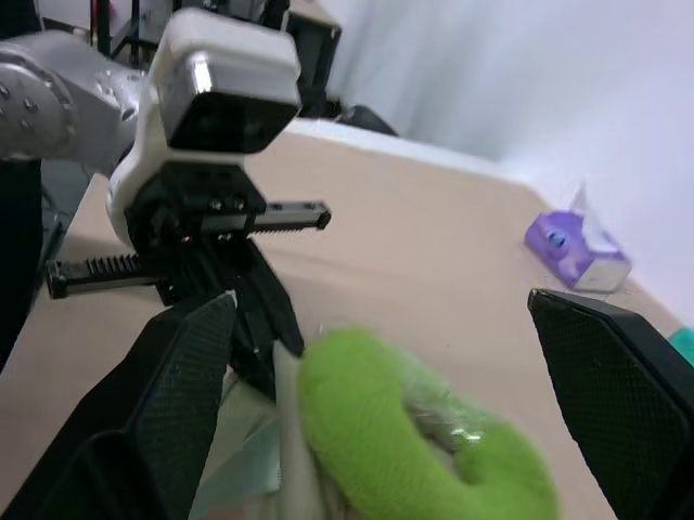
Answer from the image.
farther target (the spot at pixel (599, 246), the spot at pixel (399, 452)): the spot at pixel (599, 246)
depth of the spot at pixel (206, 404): 0.081 m
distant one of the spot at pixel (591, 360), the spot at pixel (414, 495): the spot at pixel (414, 495)
